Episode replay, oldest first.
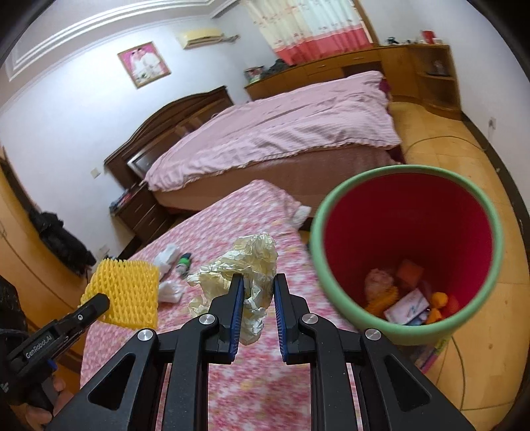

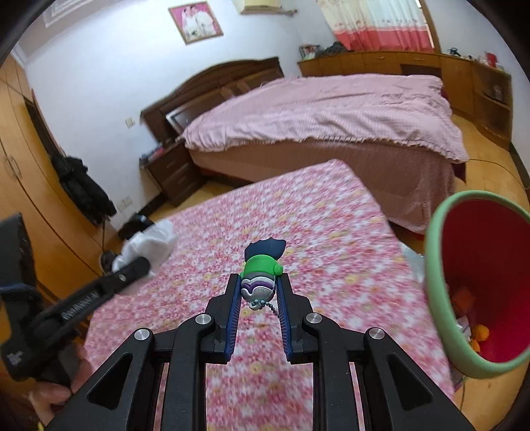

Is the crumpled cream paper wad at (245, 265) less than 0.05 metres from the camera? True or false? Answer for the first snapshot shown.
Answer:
False
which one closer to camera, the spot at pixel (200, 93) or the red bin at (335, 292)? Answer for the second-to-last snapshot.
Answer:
red bin at (335, 292)
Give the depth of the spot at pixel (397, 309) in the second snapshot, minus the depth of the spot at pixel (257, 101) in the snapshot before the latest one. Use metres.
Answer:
-2.035
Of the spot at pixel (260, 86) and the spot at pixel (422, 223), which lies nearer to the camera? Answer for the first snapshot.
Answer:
spot at pixel (422, 223)
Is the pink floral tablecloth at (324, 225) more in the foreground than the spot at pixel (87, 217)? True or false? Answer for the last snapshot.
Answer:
True
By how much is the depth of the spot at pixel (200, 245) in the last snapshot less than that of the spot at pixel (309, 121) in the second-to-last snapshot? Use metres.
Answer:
0.427
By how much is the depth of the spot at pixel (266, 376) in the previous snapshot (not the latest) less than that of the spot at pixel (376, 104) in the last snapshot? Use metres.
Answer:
0.533
